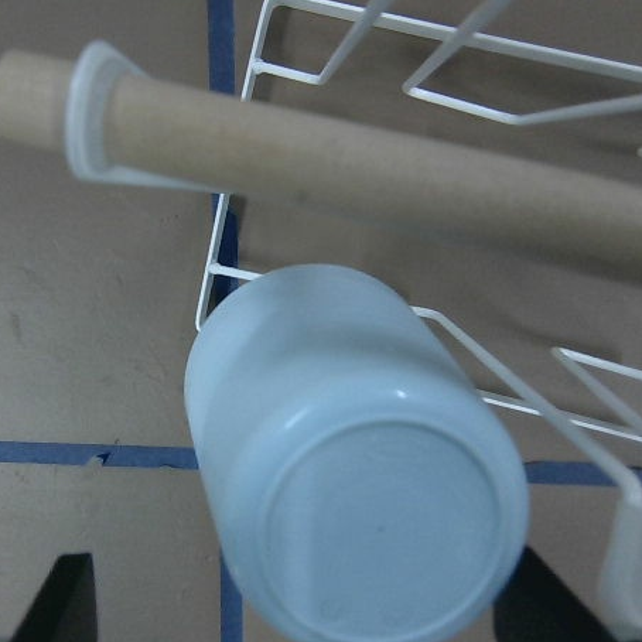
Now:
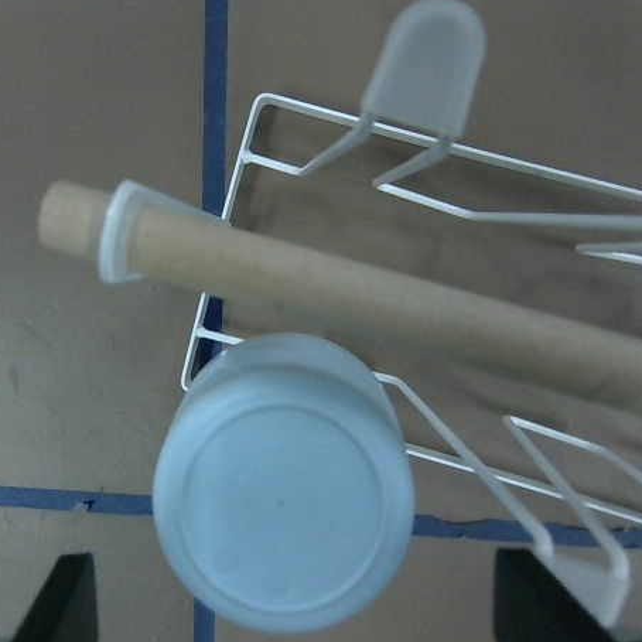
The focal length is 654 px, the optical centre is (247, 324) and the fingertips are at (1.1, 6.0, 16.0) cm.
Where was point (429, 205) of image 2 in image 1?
[465, 111]
